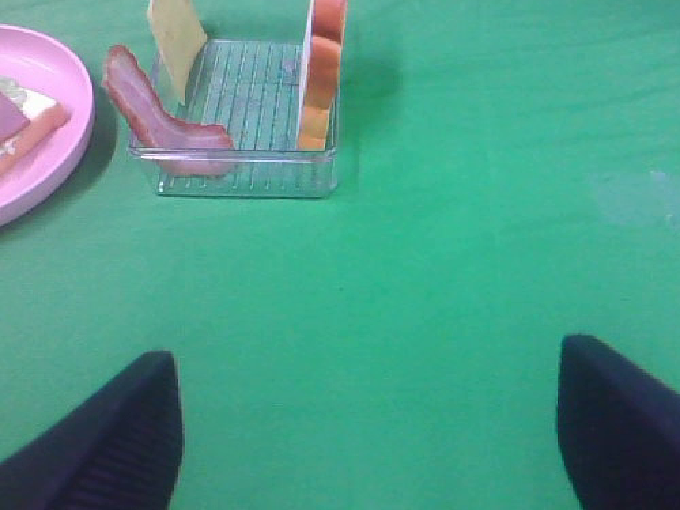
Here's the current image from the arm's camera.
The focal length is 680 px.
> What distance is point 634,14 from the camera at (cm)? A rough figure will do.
59
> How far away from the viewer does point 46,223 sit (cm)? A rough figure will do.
45
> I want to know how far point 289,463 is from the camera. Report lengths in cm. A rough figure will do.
36
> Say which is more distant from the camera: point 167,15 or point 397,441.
point 167,15
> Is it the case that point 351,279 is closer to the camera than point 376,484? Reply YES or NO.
NO
